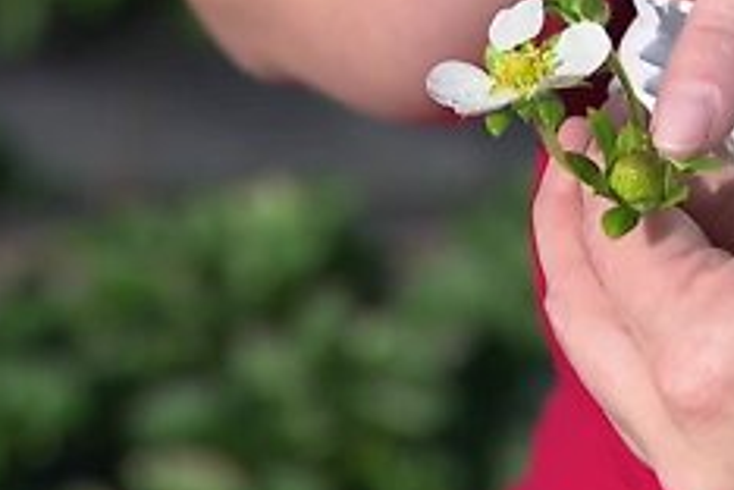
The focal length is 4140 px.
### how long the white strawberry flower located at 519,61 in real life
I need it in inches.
Best guess, 1.4 in.

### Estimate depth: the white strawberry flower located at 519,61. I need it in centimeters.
Somewhere near 80.7 cm.

